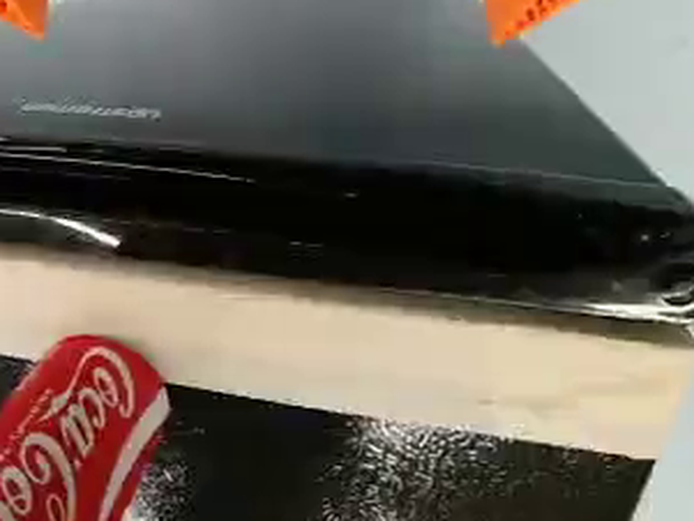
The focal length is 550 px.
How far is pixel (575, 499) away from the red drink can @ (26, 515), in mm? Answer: 208
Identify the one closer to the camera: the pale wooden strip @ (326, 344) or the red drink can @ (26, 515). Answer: red drink can
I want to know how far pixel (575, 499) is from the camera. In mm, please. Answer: 263
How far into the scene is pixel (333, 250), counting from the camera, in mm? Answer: 212
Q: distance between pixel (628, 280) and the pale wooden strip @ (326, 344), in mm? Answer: 109
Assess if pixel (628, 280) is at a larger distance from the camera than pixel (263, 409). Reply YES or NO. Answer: NO.
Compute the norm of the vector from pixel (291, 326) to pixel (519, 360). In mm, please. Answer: 85
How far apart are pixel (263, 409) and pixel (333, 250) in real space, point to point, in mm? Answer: 84
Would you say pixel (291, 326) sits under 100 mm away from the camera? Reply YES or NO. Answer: NO.
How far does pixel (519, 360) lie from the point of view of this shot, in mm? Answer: 227
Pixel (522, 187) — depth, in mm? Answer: 210
